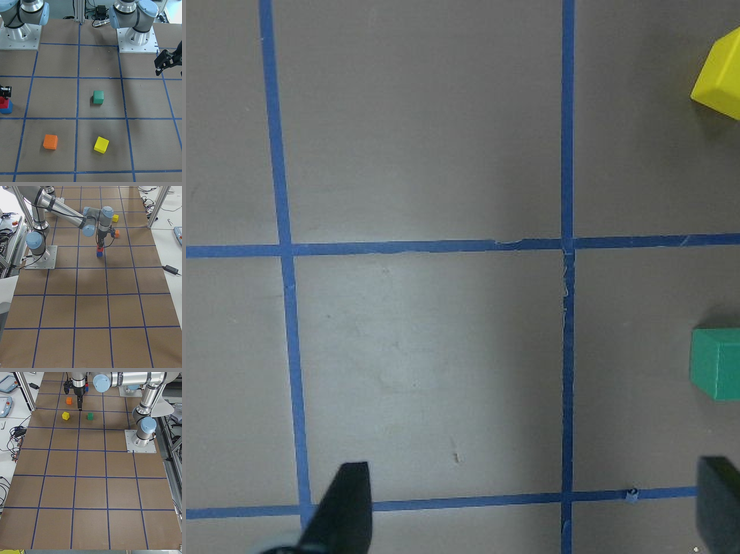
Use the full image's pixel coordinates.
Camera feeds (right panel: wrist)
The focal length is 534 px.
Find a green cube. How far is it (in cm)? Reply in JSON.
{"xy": [732, 364], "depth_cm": 43.9}
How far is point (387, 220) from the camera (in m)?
0.455
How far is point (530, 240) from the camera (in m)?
0.464
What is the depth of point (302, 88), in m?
0.434
